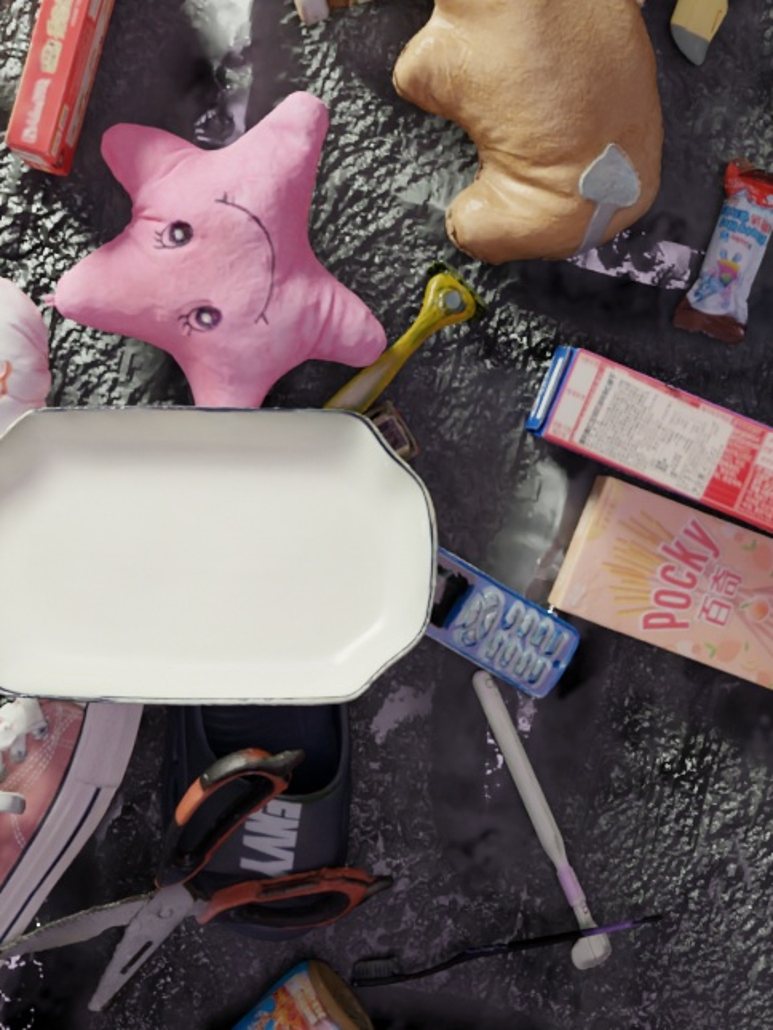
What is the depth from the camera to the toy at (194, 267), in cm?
80.8
